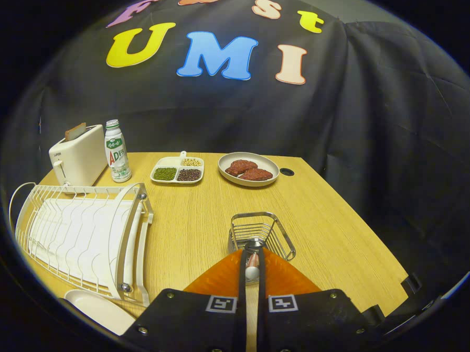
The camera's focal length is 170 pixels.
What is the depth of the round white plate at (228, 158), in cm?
56.8
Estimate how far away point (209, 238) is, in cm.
30.2
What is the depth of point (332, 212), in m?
0.430
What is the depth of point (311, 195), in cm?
50.3
